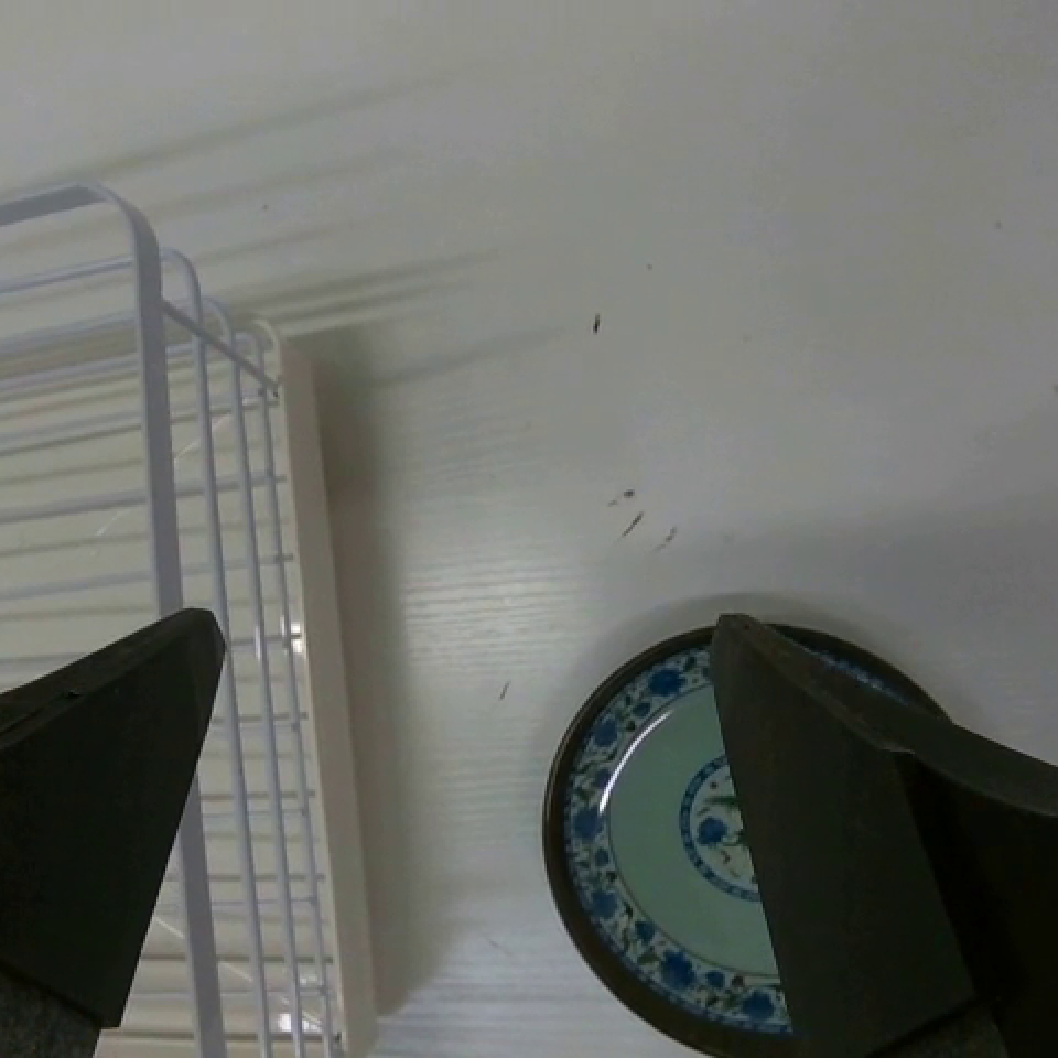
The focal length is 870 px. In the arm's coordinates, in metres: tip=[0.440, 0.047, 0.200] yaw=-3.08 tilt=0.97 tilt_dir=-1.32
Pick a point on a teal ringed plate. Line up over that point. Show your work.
Teal ringed plate: pixel (724, 1008)
Where the gripper would land: (613, 608)
Gap right in the picture ≈ 0.038 m
Gap up in the picture ≈ -0.141 m
Picture right, in the arm's axes = (cos(yaw), sin(yaw)) = (cos(-3.08), sin(-3.08)) = (-0.998, -0.062)
Picture up, in the arm's axes = (-sin(yaw), cos(yaw)) = (0.062, -0.998)
Move = gap right × picture right + gap up × picture up = 0.038 × (-0.998, -0.062) + (-0.141) × (0.062, -0.998) = (-0.047, 0.138) m
New position = tip + move = (0.440, 0.047) + (-0.047, 0.138) = (0.393, 0.185) m
Length of the move = √((-0.047)² + 0.138²) = 0.146 m
Lined up already (within 0.02 m)? 0.146 ≥ 0.02, so no
